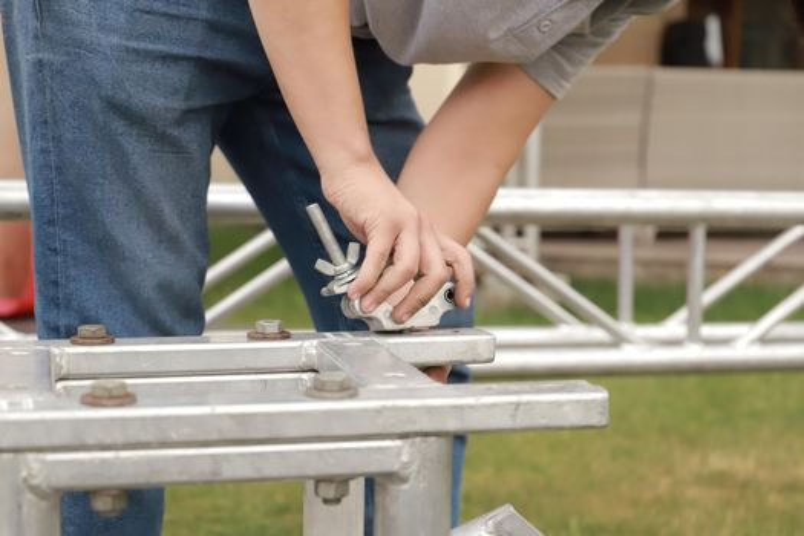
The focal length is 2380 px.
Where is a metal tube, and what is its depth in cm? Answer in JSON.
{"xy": [210, 464], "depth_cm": 191.3}
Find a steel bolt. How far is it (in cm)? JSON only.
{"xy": [107, 394], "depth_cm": 190.9}
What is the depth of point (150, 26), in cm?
256.0
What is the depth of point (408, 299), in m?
2.343
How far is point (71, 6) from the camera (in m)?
2.503
